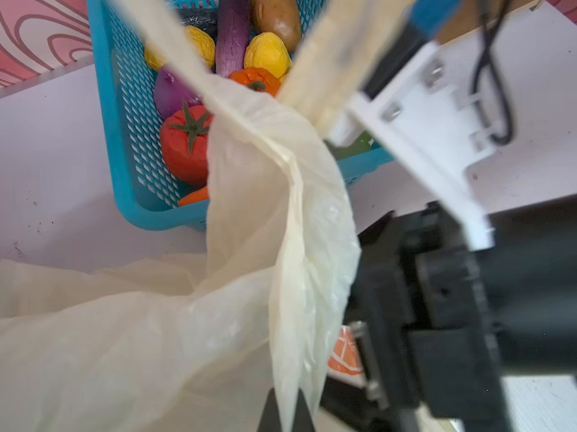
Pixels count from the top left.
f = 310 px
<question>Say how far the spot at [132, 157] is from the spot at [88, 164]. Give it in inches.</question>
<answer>5.9in</answer>
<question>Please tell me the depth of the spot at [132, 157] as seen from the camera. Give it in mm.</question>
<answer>260mm</answer>
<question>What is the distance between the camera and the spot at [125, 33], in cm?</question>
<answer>35.8cm</answer>
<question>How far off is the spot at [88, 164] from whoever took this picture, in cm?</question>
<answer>36.6cm</answer>
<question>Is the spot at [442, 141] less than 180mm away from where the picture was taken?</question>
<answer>Yep</answer>
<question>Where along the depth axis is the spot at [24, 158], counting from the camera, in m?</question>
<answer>0.366m</answer>
